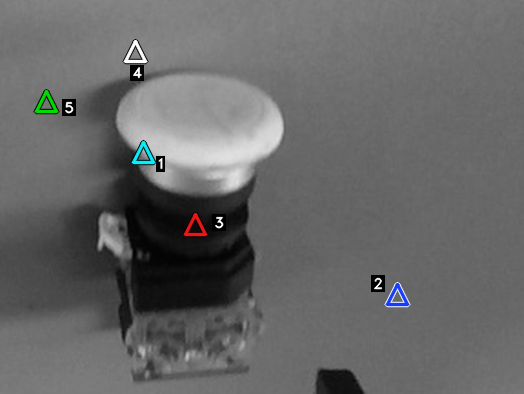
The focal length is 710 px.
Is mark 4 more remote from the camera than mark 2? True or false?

False

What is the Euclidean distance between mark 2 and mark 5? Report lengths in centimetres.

The distance is about 12.7 centimeters.

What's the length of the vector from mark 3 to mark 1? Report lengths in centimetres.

About 2.4 centimeters, straight-line.

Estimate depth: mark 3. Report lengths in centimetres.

16.6 centimeters or so.

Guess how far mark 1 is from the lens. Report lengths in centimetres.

Around 15.1 centimeters.

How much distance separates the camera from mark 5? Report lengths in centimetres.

Estimated at 16.7 centimeters.

